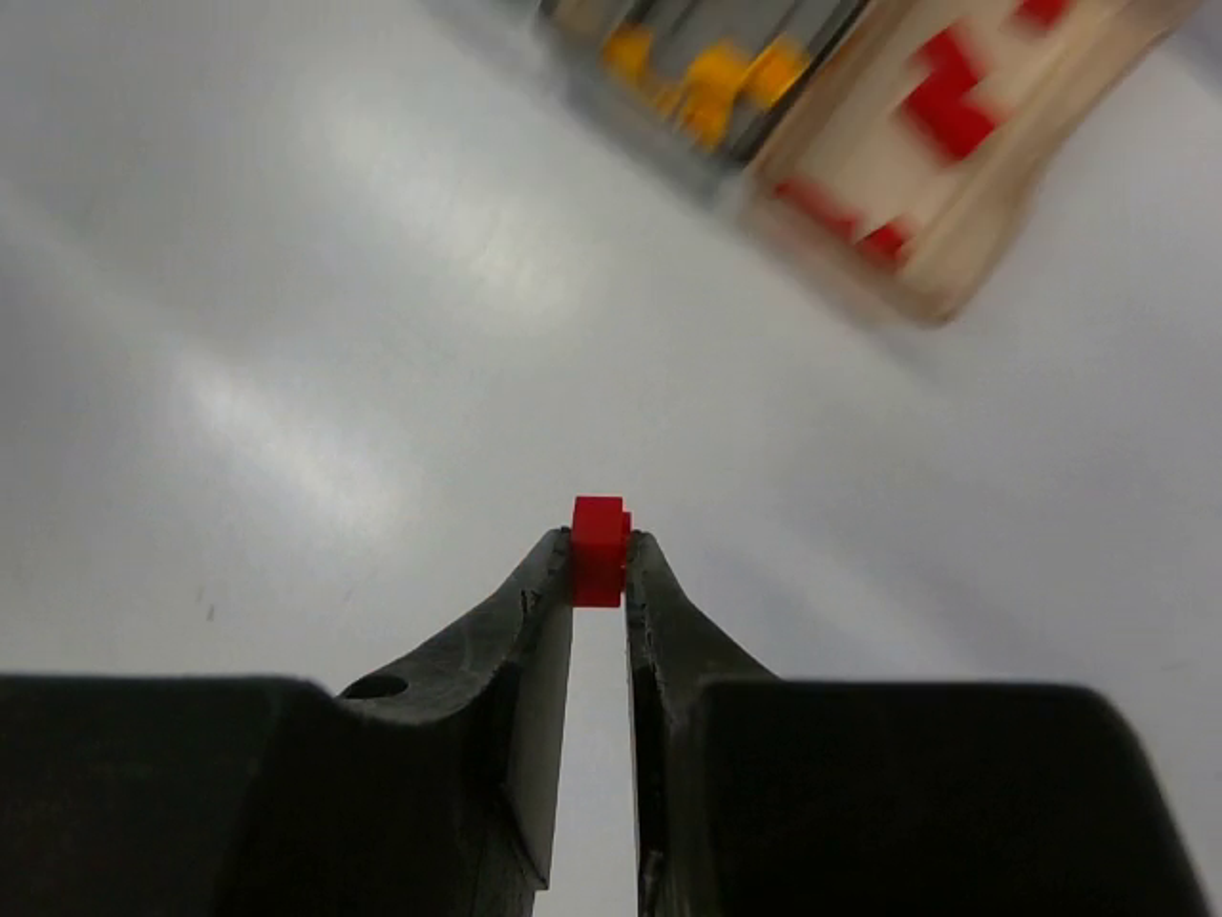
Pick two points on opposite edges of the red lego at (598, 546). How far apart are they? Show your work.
True span ≈ 2.2 cm
Opposite edges: (594, 606), (603, 497)
Apparent span = √((603 − 594)² + (606 − 497)²) = 109 px
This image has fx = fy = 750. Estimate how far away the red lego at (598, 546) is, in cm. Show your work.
Depth = focal length × true span ÷ apparent span = 750 × 2.2 ÷ 109 = 15.1 cm
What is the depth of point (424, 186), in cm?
28.4
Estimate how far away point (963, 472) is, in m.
0.296
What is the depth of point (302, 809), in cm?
3.3
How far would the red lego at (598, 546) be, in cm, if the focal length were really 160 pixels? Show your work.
Depth = focal length × true span ÷ apparent span = 160 × 2.2 ÷ 109 = 3.2 cm
